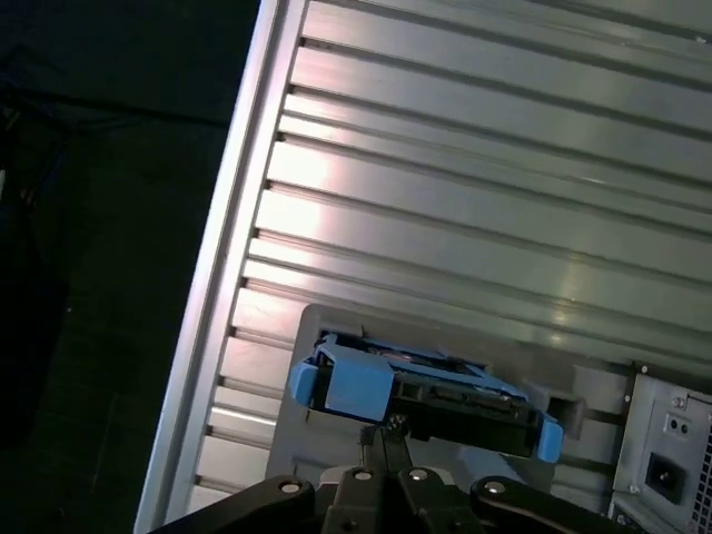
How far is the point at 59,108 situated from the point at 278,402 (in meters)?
1.17

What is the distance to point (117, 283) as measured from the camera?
114.5cm

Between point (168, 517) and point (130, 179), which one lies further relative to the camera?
point (130, 179)

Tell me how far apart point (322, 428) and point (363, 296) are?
0.343 feet

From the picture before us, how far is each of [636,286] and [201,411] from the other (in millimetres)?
356

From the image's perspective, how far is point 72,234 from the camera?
1.15m

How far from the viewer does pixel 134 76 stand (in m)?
1.18

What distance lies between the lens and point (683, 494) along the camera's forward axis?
0.936 ft

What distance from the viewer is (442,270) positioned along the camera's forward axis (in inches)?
13.62

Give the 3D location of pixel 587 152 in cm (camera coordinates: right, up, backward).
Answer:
(18.6, 9.6, -34.9)

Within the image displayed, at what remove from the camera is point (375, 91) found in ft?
1.15

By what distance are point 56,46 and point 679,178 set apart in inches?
57.20

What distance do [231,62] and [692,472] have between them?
4.150ft

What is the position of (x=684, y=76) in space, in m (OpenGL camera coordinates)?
(0.265, 0.158, -0.350)

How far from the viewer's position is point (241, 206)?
34.7 cm

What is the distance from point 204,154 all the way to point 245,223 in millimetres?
913

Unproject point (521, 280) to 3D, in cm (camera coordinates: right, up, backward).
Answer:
(13.1, -0.6, -34.6)

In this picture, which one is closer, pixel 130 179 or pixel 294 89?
pixel 294 89

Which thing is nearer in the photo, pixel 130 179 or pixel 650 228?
pixel 650 228

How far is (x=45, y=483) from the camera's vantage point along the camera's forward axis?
3.706 ft

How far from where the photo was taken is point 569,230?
13.67 inches
